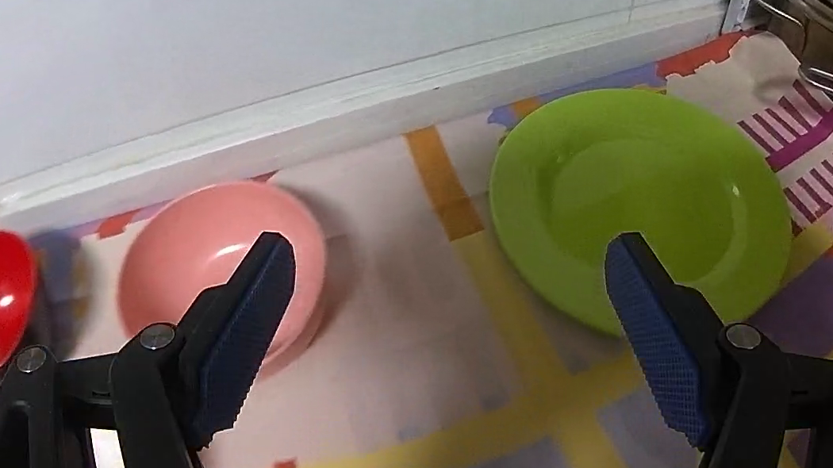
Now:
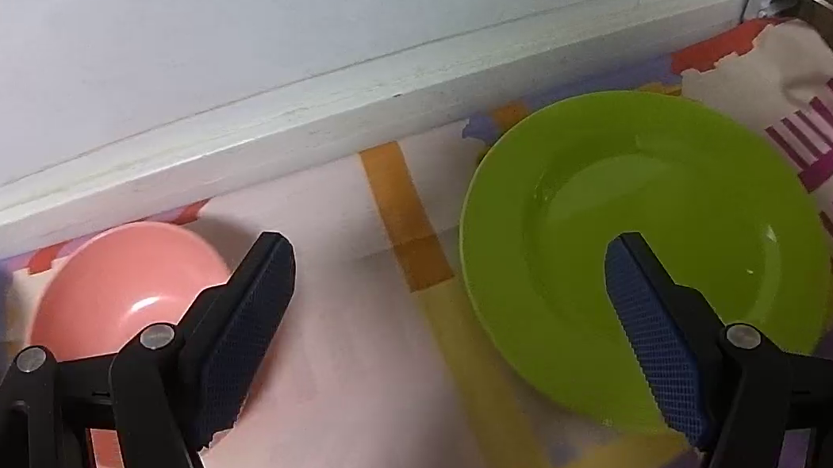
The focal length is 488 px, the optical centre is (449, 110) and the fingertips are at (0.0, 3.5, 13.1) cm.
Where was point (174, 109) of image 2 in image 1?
[246, 94]
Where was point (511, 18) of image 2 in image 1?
[527, 29]
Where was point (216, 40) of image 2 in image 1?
[293, 37]
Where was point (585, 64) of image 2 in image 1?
[587, 68]
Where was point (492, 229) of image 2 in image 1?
[515, 190]
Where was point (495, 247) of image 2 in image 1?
[518, 203]
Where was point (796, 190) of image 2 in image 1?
[764, 172]
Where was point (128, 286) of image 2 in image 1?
[206, 243]
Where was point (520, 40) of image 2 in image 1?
[535, 47]
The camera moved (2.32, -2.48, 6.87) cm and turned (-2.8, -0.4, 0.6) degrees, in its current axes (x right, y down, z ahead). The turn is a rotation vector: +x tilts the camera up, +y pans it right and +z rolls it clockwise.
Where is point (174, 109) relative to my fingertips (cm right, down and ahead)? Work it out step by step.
Match in image 1: (246, 94)
Lens distortion: too large to triangulate
Depth by eye ≈ 24.7 cm
Right of the camera ≈ -15.7 cm
Down from the camera ≈ -0.1 cm
Offset = (right, down, depth) − fingertips = (-15.7, -0.1, 24.7) − (0.0, 3.5, 13.1) = (-15.7, -3.6, 11.6) cm
Between the fingers? no
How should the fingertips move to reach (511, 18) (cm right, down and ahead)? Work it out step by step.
Match in image 1: (527, 29)
Lens distortion: small
With the camera's turn undone = (527, 29) rotated by (2.8, 0.4, -0.6) degrees = (530, 3)
Parallax in x = 530 − 511 = 19 px
Pixels from centre = 530 − 449 = 81 px
Depth = (focal length × move right − pixels from centre × move ahead) ÷ parallax = (488 × 2.32 − 81 × 6.87) ÷ 19 = (1132.16 − 556.47) ÷ 19 = 575.69 ÷ 19 = 30.3 cm
Right of the camera = (x − centre x) × depth ÷ focal length = (511 − 449) × 30.3 ÷ 488 = 3.8 cm
Down from the camera = (y − centre y) × depth ÷ focal length = (18 − 110) × 30.3 ÷ 488 = -5.7 cm
Offset = (right, down, depth) − fingertips = (3.8, -5.7, 30.3) − (0.0, 3.5, 13.1) = (3.8, -9.2, 17.2) cm
Between the fingers? no
